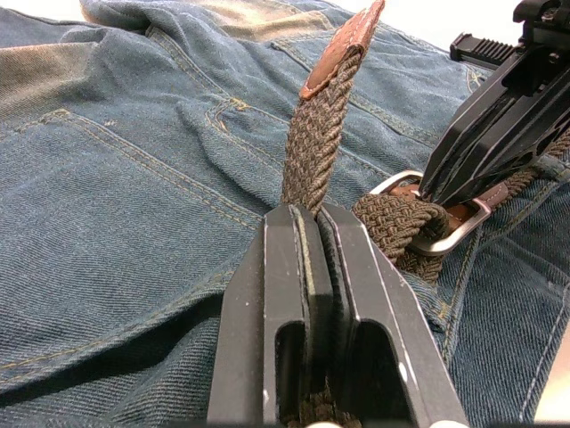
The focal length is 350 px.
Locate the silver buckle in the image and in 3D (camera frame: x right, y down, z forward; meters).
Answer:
(446, 234), at (0.066, 0.009, 0.142)

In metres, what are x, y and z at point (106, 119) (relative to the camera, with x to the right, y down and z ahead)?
(-0.114, -0.060, 0.226)

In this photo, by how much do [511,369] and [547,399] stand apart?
0.02 m

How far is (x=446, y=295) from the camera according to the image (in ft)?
0.44

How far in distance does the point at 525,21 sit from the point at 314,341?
0.16 metres

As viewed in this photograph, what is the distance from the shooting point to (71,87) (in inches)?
9.18

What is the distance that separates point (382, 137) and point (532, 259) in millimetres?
102

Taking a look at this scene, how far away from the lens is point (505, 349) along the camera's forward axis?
0.12m

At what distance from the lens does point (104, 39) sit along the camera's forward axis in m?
0.25

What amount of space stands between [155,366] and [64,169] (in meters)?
0.13

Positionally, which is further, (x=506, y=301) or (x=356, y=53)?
(x=506, y=301)

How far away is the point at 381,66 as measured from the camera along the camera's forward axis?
30.7 cm

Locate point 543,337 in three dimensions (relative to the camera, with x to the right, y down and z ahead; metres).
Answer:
(0.094, 0.045, 0.125)

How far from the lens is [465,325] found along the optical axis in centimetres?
12.9

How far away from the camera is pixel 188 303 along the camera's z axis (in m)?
0.12

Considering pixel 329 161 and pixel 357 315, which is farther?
pixel 329 161

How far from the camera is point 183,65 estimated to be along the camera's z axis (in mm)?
271

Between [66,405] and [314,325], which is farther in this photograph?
[66,405]
